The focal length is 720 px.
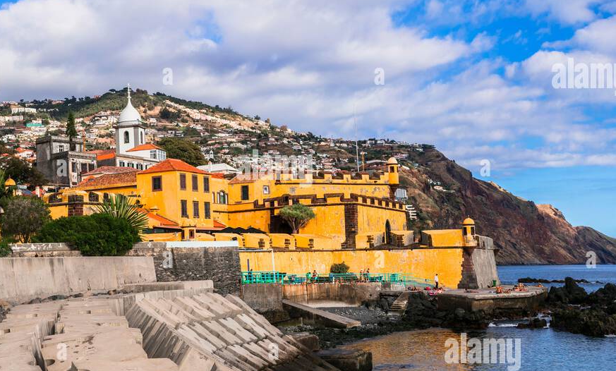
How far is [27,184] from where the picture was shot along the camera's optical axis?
254 ft

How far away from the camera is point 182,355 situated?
10279mm

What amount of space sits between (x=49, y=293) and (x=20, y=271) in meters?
1.44

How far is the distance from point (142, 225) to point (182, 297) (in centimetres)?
1544

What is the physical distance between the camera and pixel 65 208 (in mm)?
43087

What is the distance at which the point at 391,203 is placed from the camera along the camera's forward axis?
5720cm

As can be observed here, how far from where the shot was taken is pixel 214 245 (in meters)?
35.5

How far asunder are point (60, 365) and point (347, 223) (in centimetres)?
4223

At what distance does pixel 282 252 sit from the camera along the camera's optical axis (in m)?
44.4

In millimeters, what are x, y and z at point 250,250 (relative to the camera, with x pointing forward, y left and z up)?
(42526, 3439, -3873)

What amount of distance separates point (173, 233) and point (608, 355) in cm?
2394

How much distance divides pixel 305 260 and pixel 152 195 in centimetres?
1054

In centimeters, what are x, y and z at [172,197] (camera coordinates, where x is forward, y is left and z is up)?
(4474, 849, -73)

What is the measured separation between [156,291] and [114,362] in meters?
13.6

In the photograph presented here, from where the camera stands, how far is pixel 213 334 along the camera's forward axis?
1732cm

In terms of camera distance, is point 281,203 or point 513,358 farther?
point 281,203

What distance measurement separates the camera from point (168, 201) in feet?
147

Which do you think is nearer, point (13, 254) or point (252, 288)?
point (13, 254)

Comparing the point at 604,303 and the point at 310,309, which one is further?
the point at 604,303

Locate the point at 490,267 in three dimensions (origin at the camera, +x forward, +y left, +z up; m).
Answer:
(52.04, -13.04, -5.89)

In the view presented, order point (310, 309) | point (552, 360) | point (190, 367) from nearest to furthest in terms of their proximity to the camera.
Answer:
point (190, 367), point (552, 360), point (310, 309)

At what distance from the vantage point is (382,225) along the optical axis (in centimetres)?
5558

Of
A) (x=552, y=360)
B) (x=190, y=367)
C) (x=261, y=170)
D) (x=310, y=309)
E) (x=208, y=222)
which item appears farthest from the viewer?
(x=261, y=170)
